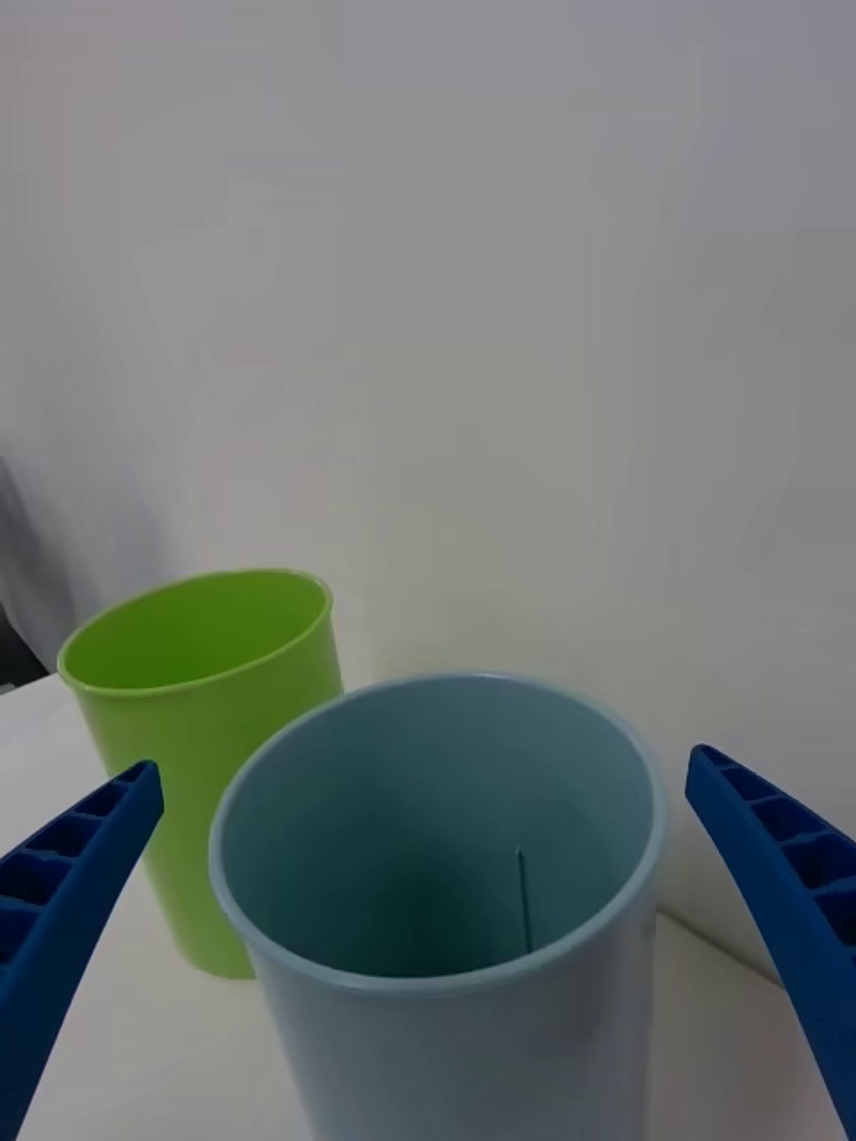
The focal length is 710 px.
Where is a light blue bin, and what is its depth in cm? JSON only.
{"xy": [446, 1033], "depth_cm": 19.5}
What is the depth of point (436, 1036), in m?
0.196
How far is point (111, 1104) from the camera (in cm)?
38.6
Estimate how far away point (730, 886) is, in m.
0.409
